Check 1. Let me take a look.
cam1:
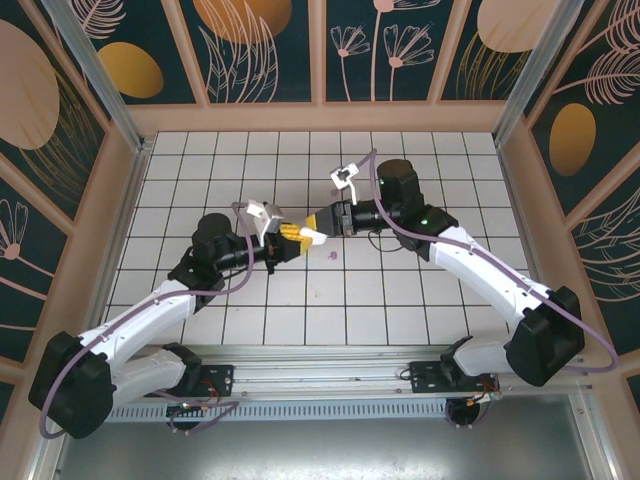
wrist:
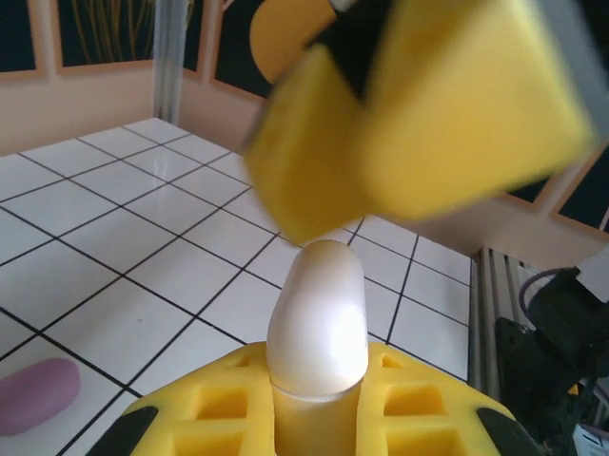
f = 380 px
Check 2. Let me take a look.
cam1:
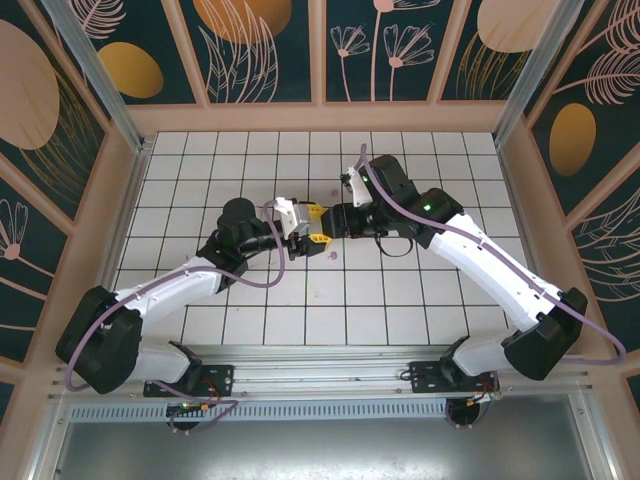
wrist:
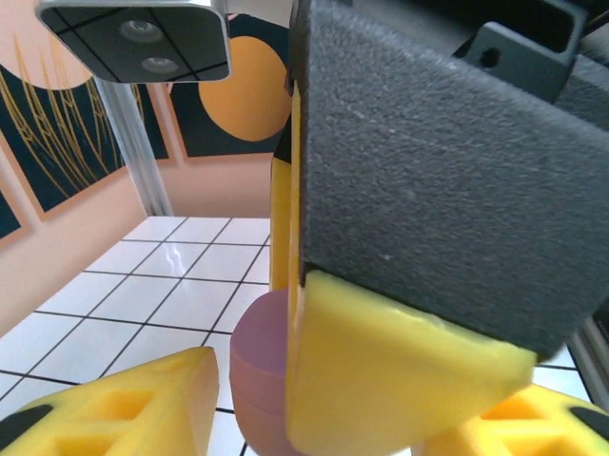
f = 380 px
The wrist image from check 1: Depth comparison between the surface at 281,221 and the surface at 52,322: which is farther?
I'd go with the surface at 52,322.
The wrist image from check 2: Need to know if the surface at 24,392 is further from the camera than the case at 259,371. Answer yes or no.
Yes
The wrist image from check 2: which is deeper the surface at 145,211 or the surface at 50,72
The surface at 145,211 is more distant.
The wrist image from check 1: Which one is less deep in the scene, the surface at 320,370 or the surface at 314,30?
I'd say the surface at 320,370.
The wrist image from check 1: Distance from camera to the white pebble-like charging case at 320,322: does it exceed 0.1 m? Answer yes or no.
No
